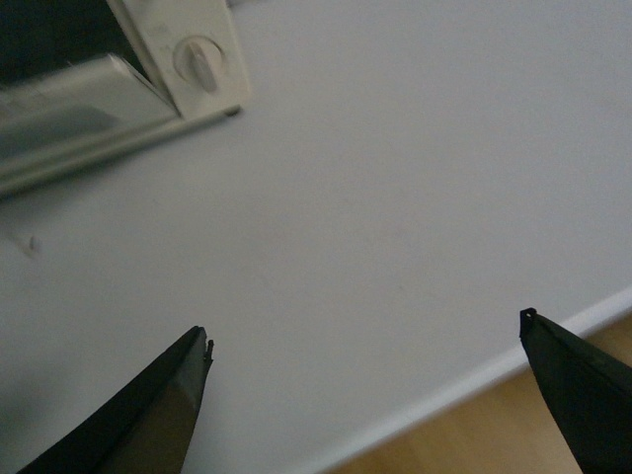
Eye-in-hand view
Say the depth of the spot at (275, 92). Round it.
0.39 metres, roughly.
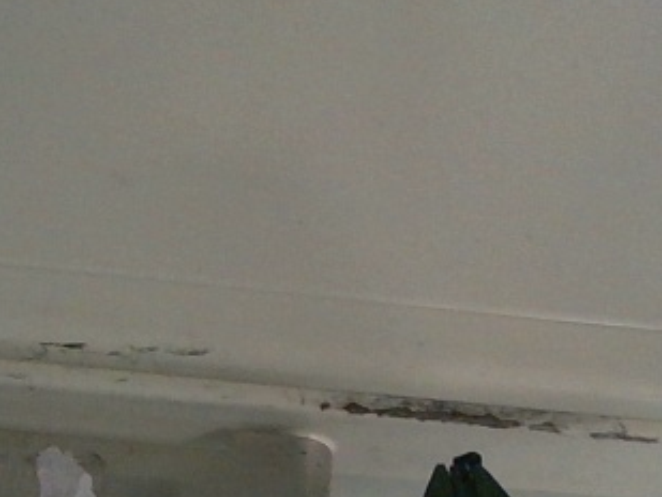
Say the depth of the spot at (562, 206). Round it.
0.14 metres, roughly.
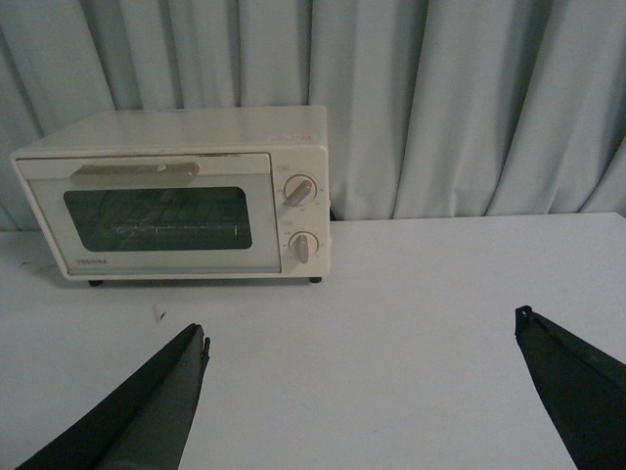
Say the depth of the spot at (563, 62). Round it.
0.50 metres, roughly.
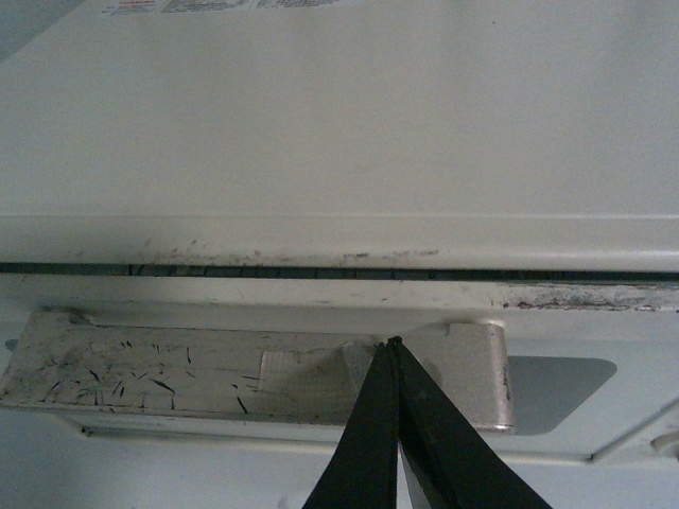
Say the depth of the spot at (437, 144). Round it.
0.11 metres, roughly.
